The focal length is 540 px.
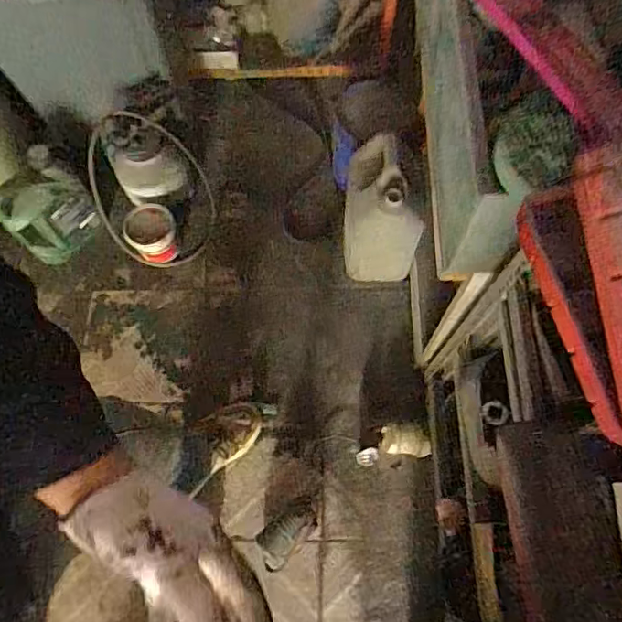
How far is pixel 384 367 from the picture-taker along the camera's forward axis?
1.33 m

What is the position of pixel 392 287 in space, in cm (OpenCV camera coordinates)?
(21.5, -6.1, 142.0)

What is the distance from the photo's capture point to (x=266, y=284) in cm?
148.4

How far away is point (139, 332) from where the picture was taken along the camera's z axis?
1.43 metres

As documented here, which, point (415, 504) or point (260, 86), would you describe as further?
point (260, 86)

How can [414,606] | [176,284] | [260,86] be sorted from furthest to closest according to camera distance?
[260,86] → [176,284] → [414,606]

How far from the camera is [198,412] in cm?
132.3

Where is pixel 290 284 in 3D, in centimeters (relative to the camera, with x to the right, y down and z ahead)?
(-5.6, -7.2, 148.0)

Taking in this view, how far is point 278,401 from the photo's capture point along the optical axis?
133.6 cm

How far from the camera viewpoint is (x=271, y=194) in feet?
4.99

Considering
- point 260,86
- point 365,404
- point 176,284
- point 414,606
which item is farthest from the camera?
point 260,86

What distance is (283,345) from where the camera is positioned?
4.661 feet

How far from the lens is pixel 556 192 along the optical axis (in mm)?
485

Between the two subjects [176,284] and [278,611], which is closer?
[278,611]

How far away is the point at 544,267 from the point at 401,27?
1.10m

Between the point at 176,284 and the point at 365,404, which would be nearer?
the point at 365,404

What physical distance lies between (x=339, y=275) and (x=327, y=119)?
1.640 ft

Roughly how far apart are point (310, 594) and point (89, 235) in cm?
107.8

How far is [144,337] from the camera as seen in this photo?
1.42 m

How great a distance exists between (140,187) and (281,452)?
77.8 cm

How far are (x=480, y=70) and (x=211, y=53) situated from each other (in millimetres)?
1084

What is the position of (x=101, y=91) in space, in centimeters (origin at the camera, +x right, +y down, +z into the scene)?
(-56.7, -59.7, 146.5)

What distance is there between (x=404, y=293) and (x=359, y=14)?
2.365 ft
